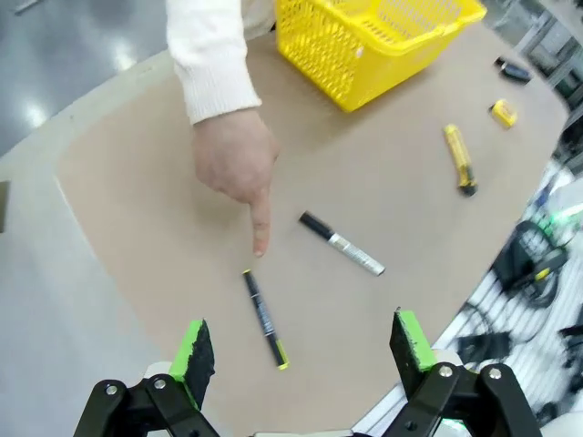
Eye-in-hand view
[INFO] distant one of the thin dark pen at <264, 318>, the spot at pixel <495, 178>: the spot at pixel <495, 178>
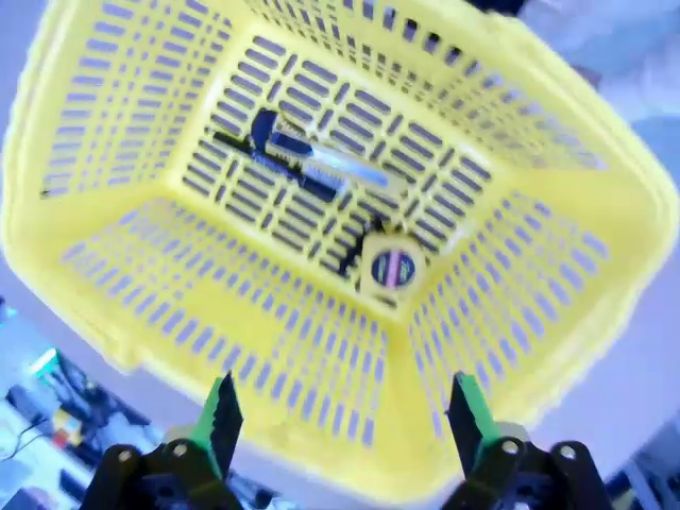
[INFO] distant one of the spot at pixel <131, 325>, the spot at pixel <592, 49>: the spot at pixel <592, 49>
